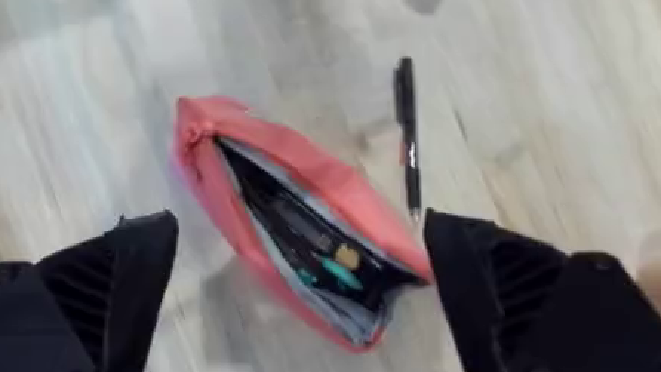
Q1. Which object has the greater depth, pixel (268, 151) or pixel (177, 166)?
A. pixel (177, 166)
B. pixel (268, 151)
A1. A

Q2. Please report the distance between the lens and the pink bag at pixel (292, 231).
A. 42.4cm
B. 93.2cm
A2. A

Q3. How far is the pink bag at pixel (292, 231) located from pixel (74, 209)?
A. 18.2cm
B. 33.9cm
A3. A

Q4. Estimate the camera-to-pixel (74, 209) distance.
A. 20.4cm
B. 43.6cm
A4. B

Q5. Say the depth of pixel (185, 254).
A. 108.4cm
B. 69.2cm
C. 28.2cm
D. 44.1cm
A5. D

